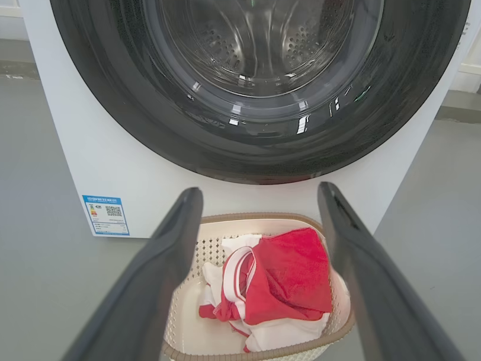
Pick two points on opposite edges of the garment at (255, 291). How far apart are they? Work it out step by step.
Real size ~ 20.7 cm
Edge pixels: (201, 298), (328, 284)
Apparent size = sqrt((328 - 201)**2 + (298 - 284)**2) = 128 px
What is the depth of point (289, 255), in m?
0.454
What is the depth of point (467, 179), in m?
0.876
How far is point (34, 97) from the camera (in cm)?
90.1
